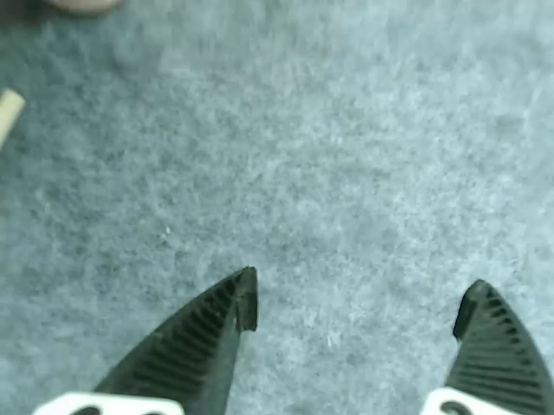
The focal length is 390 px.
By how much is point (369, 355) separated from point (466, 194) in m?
0.067

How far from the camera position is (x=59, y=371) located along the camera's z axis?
0.407 feet

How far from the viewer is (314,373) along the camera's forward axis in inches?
5.23

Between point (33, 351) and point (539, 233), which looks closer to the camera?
point (33, 351)

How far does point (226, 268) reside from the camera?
0.431ft

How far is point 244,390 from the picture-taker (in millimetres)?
130

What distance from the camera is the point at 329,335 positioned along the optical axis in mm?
134

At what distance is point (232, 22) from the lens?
135 mm

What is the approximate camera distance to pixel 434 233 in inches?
5.50

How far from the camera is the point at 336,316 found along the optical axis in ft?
0.442

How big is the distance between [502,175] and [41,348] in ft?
0.547

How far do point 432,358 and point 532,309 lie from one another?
4.2 centimetres

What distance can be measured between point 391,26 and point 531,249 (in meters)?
0.095

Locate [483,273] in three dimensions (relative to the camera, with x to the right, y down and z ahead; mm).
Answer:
(70, 24, 141)

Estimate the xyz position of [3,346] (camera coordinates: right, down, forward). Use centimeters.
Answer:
(-8.9, 4.4, 12.2)

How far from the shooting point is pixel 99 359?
0.125 meters

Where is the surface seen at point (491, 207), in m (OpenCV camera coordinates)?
(0.074, 0.000, 0.142)

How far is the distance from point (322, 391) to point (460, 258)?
0.221 feet

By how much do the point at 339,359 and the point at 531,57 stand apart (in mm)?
131
